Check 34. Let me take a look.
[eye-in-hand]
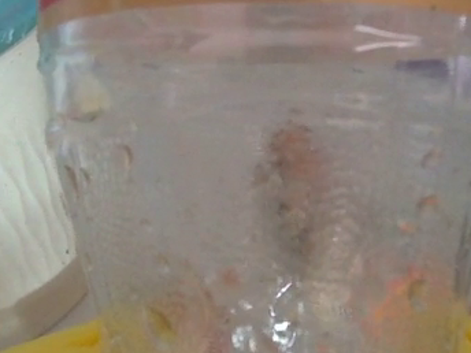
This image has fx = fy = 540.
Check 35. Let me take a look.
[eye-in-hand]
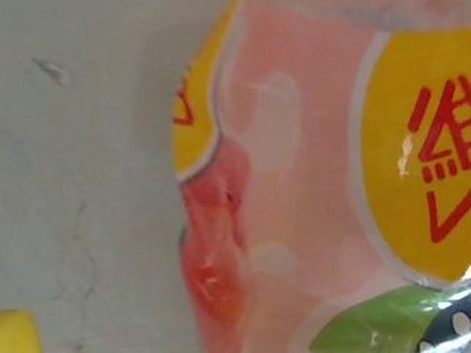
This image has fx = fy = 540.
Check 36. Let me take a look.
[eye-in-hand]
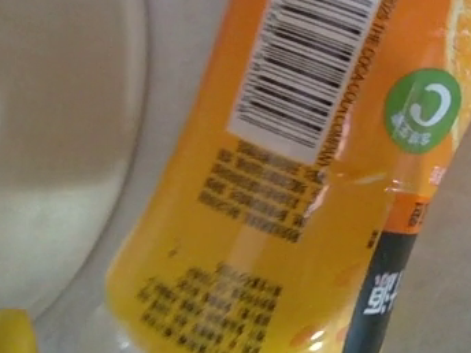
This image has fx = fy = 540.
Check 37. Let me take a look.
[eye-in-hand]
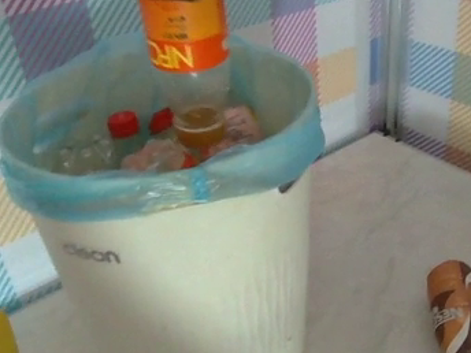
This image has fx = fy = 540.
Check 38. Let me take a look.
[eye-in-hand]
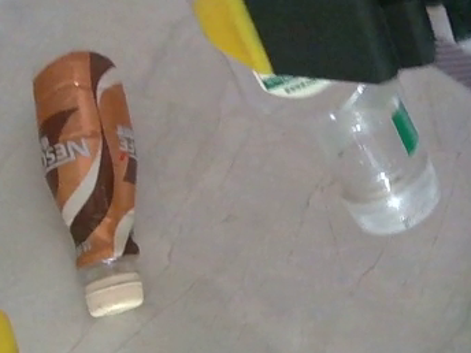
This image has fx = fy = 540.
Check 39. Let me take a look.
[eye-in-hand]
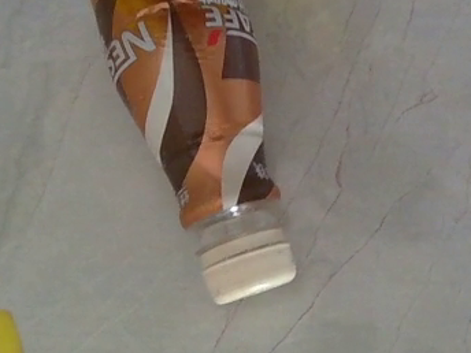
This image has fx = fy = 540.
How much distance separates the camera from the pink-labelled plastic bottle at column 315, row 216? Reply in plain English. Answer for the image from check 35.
It's roughly 79 mm from the lens.

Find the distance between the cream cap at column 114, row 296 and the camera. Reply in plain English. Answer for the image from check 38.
The depth is 320 mm.

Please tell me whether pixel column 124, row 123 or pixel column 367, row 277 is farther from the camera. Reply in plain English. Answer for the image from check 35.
Looks like pixel column 124, row 123.

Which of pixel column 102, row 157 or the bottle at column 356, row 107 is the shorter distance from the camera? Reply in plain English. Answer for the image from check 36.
That would be the bottle at column 356, row 107.

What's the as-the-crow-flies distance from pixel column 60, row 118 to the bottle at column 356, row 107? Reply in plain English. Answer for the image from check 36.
Roughly 91 mm.

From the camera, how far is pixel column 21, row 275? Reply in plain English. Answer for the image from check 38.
342 mm.

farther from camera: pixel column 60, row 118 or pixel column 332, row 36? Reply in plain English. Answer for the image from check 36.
Pixel column 60, row 118 is more distant.

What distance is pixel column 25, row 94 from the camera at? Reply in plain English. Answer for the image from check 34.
It's 303 mm away.

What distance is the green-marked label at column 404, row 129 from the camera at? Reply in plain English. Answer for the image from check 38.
Looks like 208 mm.

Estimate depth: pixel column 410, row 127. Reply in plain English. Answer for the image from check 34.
Looks like 65 mm.

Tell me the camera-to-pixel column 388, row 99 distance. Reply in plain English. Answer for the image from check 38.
Maybe 201 mm.

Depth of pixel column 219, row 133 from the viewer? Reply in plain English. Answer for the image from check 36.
99 mm, roughly.

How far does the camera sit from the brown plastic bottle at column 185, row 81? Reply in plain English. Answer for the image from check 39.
The depth is 189 mm.

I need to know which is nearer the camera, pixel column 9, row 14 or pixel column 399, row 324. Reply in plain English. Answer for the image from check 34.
Pixel column 399, row 324 is nearer.

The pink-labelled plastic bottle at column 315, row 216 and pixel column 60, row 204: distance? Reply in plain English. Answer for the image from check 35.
Roughly 99 mm in a straight line.

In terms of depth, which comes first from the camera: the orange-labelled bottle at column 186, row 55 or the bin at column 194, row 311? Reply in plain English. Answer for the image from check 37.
Going with the orange-labelled bottle.

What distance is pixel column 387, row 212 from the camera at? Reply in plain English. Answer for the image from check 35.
That's 75 mm.

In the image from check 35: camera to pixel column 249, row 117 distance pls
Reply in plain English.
Around 83 mm.

